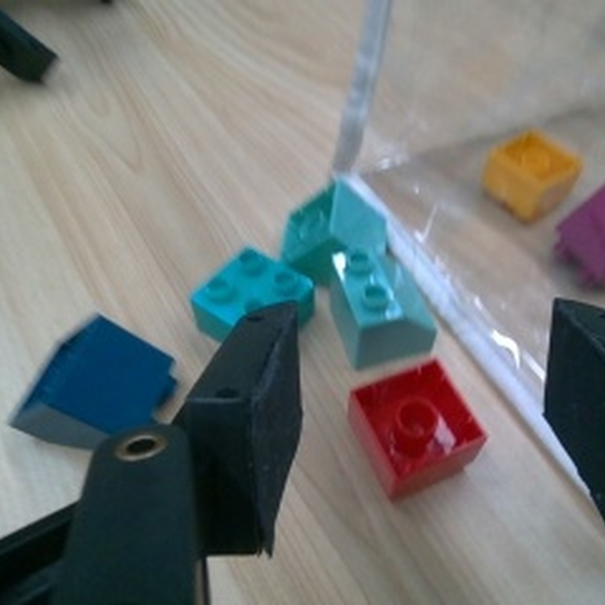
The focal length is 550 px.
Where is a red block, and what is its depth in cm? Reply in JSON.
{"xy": [414, 427], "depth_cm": 17.5}
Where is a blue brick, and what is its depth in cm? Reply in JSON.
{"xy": [255, 283], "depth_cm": 19.5}
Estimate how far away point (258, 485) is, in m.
0.072
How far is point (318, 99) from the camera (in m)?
0.302
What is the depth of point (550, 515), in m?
0.175
